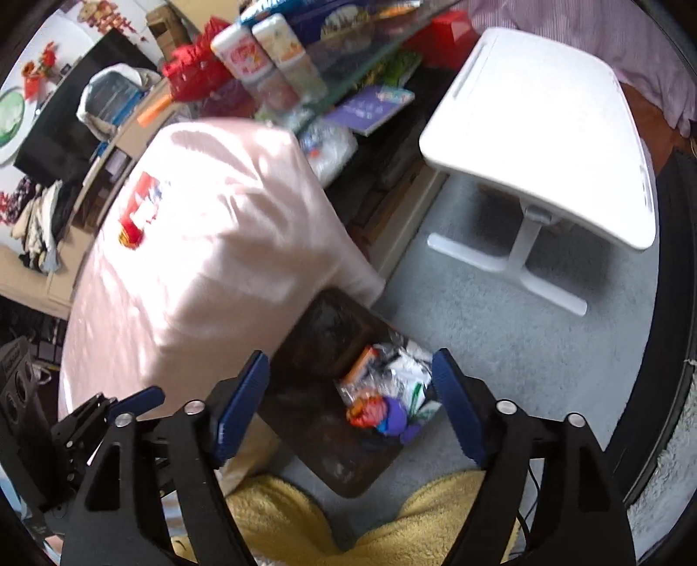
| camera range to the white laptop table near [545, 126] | 24.5 cm |
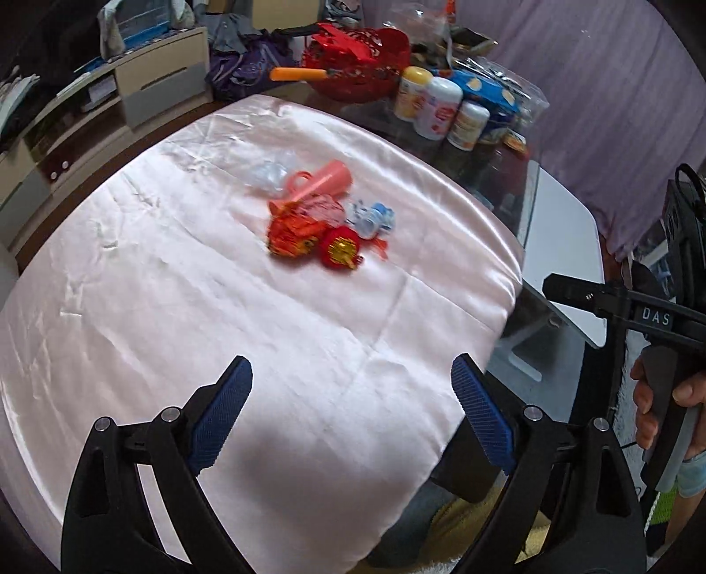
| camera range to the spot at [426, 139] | 40.7 cm |
